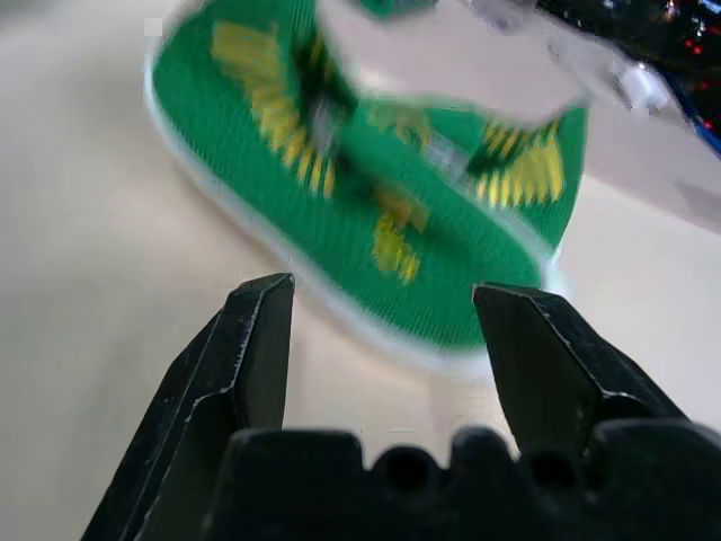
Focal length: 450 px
- Camera distance of the shoes at column 372, row 203?
A) 7 centimeters
B) 25 centimeters
C) 10 centimeters
D) 16 centimeters
- D) 16 centimeters
- Work out how far the spot at column 347, row 248 is from the shoes at column 372, row 203. Round it.
- 2 centimeters
- I'm trying to figure out if the spot at column 468, row 265 or the spot at column 77, row 266 is closer to the camera. Which?
A) the spot at column 468, row 265
B) the spot at column 77, row 266
- B) the spot at column 77, row 266
